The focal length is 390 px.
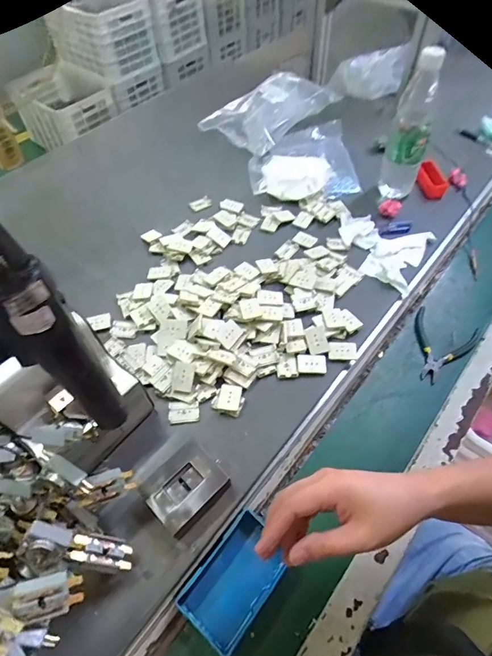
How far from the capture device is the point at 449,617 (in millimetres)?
354

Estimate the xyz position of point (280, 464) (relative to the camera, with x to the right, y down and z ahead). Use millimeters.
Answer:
(43, 167, 476)

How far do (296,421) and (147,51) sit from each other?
6.742 ft

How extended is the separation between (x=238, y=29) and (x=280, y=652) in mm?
2521

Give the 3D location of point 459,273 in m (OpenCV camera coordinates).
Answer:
(0.361, -0.093, 0.655)

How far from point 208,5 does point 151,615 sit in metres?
2.41

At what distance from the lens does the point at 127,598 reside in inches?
15.09

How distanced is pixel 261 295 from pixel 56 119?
178.2 centimetres

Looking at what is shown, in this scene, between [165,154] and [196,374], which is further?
[165,154]

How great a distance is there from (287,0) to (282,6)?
4.4 centimetres

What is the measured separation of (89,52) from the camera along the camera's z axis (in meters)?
1.77

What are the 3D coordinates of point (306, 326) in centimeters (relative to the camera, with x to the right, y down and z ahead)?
(8.5, -0.2, 54.3)

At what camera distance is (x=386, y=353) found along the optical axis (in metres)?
0.58

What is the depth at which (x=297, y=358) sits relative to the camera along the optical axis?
1.716 ft

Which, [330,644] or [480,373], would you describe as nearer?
[330,644]

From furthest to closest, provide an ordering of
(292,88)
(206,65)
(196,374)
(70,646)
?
(206,65), (292,88), (196,374), (70,646)

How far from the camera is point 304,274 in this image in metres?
0.58

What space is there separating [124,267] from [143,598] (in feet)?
1.50

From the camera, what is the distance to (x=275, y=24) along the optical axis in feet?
6.92

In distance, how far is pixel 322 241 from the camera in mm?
642

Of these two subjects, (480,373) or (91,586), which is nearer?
(91,586)

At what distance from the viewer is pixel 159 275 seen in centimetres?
61.5

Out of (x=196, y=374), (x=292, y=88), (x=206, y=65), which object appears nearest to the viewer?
(x=196, y=374)
